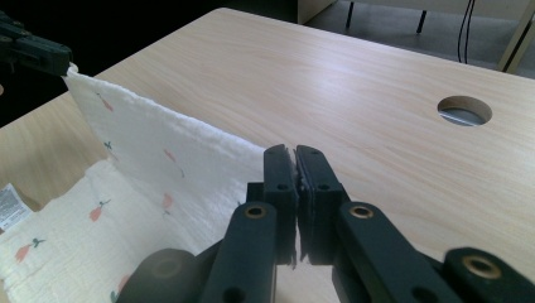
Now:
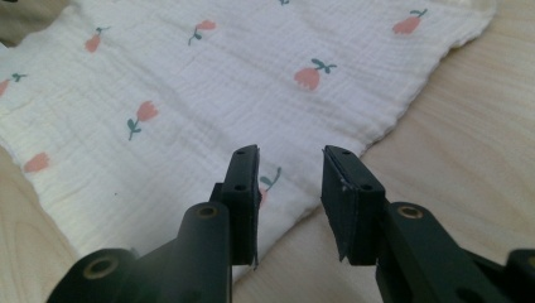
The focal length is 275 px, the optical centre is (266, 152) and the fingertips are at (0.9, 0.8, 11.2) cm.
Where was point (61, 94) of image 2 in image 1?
[67, 261]
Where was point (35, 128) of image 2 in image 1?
[42, 294]
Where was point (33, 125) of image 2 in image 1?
[41, 292]
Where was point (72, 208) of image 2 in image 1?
out of view
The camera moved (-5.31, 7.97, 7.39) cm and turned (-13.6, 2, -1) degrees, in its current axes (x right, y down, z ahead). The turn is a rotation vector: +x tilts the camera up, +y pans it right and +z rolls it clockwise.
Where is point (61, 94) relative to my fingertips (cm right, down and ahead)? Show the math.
In image 1: (67, 261)
Lens distortion: small
Without the rotation = (67, 261) rotated by (13.6, -2, 1) degrees = (64, 189)
Disparity in y = 189 - 94 = 95 px
Pixels from centre = 189 - 152 = 37 px
Depth = (focal length * move down - pixels from centre * move ahead) / disparity = (275 * 7.97 - 37 * 7.39) / 95 = (2191.75 - 273.43) / 95 = 1918.32 / 95 = 20.2 cm
Right of the camera ≈ -15.3 cm
Down from the camera ≈ -4.3 cm
Offset = (right, down, depth) - fingertips = (-15.3, -4.3, 20.2) - (0.9, 0.8, 11.2) = (-16.2, -5.1, 9.0) cm
Would closing now pinch that exact spot? no
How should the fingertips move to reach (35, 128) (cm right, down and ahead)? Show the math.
In image 1: (42, 294)
Lens distortion: small
Without the rotation = (42, 294) rotated by (13.6, -2, 1) degrees = (44, 218)
Disparity in y = 218 - 128 = 90 px
Pixels from centre = 218 - 152 = 66 px
Depth = (focal length * move down - pixels from centre * move ahead) / disparity = (275 * 7.97 - 66 * 7.39) / 90 = (2191.75 - 487.74) / 90 = 1704.01 / 90 = 18.9 cm
Right of the camera = (x - centre x) * depth / focal length = (35 - 266) * 18.9 / 275 = -15.9 cm
Down from the camera = (y - centre y) * depth / focal length = (128 - 152) * 18.9 / 275 = -1.6 cm
Offset = (right, down, depth) - fingertips = (-15.9, -1.6, 18.9) - (0.9, 0.8, 11.2) = (-16.8, -2.4, 7.7) cm
Would closing now pinch that exact spot? no
